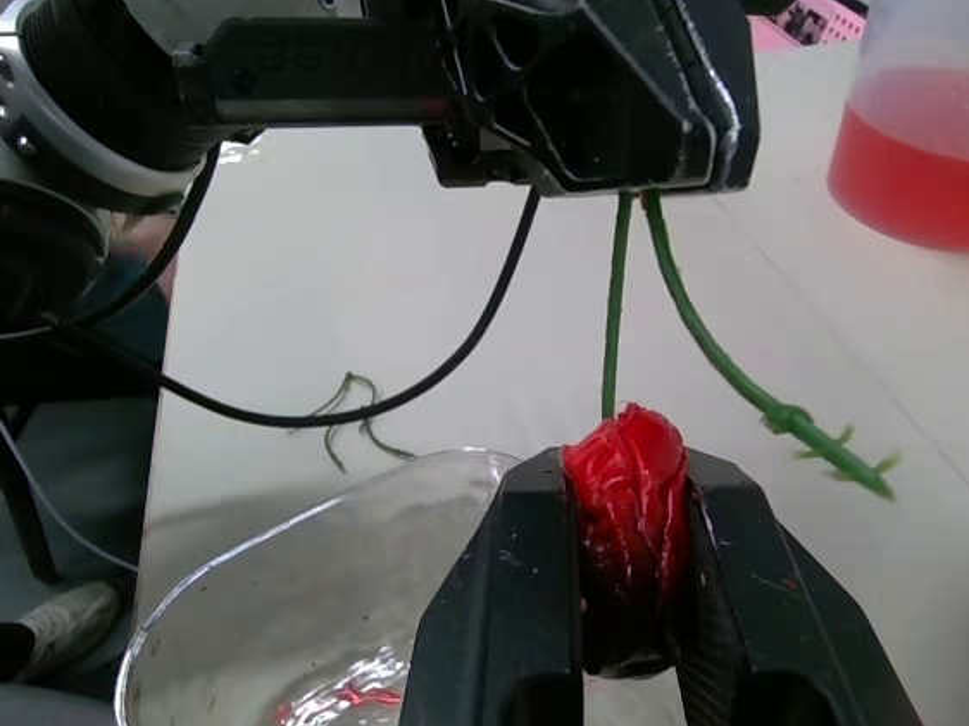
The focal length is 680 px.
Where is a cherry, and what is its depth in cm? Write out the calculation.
Location: (623, 481)
Edge pixels: (619, 412), (650, 673)
Size in the image = sqrt((650 - 619)^2 + (673 - 412)^2) = 263 px
Physical size ≈ 3.0 cm
Depth = focal length * physical size / size in the image = 680 * 3.0 / 263 = 7.8 cm
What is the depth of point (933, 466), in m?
0.338
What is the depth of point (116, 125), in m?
0.192
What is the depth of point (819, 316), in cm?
41.9
